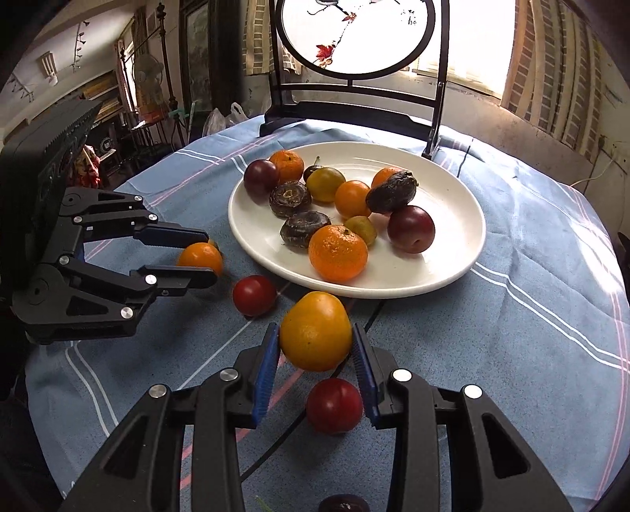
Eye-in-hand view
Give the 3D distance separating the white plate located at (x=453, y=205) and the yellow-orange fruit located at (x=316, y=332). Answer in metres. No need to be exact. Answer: 0.22
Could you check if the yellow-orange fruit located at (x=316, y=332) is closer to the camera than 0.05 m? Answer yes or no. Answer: no
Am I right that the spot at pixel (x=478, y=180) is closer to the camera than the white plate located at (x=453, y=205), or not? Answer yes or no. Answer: no
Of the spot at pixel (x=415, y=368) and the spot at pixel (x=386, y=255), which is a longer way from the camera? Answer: spot at pixel (x=386, y=255)
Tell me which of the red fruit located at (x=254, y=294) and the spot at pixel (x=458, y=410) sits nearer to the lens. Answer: spot at pixel (x=458, y=410)
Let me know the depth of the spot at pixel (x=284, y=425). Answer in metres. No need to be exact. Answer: 0.12
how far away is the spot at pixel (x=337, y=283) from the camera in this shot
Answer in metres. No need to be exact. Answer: 0.17
